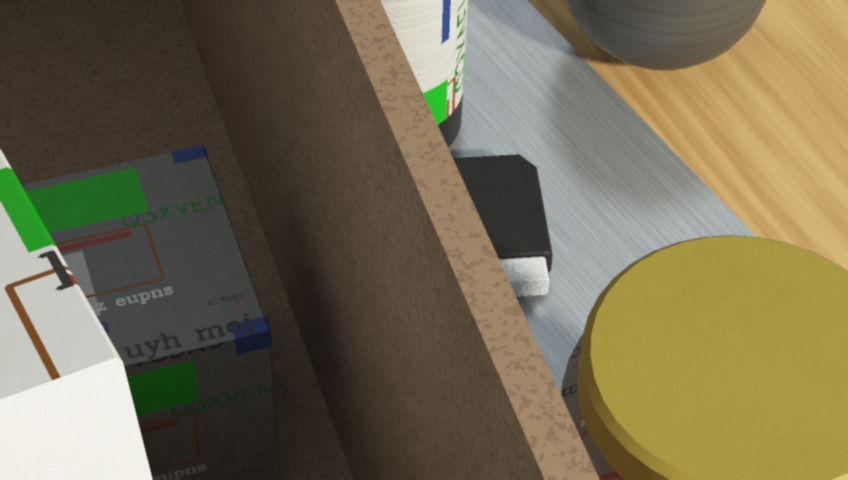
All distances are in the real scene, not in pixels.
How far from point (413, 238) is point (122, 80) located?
0.26m

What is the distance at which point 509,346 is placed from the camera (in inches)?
14.62

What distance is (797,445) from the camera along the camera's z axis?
445 millimetres

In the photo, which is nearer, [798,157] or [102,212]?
[102,212]

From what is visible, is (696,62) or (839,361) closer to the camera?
(839,361)

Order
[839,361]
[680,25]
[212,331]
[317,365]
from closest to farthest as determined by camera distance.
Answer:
[839,361], [212,331], [317,365], [680,25]

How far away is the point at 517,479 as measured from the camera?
0.37 meters

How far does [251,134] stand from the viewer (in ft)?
1.93

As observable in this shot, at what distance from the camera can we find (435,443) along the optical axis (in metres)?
0.43

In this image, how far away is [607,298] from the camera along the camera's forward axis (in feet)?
1.55

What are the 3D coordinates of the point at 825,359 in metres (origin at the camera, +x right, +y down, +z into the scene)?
(0.090, 0.027, 0.461)

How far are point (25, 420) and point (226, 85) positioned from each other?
0.874ft

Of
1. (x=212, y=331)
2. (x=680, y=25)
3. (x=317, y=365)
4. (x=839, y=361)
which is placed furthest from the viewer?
(x=680, y=25)

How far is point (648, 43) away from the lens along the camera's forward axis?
62.5 cm

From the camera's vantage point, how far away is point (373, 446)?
51.0cm

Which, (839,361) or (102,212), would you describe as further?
(102,212)

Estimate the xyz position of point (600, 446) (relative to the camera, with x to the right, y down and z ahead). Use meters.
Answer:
(0.039, 0.046, 0.458)

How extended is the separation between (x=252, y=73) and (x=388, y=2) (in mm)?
45

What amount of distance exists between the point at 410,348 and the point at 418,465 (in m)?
0.04

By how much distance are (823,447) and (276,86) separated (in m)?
0.17

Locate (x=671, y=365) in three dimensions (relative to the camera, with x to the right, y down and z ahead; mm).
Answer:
(56, 28, 459)

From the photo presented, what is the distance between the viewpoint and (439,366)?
41.4 cm

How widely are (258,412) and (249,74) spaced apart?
0.10 metres
